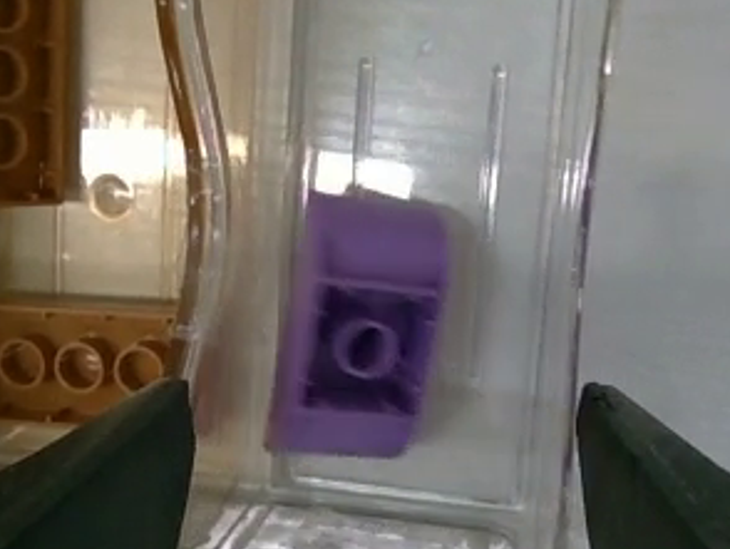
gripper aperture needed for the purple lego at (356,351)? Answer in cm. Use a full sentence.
The true width of the purple lego at (356,351) is 3.3 cm.
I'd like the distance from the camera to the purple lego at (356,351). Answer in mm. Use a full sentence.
From the viewpoint of this photo, the purple lego at (356,351) is 223 mm away.
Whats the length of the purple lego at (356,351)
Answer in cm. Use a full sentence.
Measured along its longest side, the purple lego at (356,351) is about 6.2 cm.
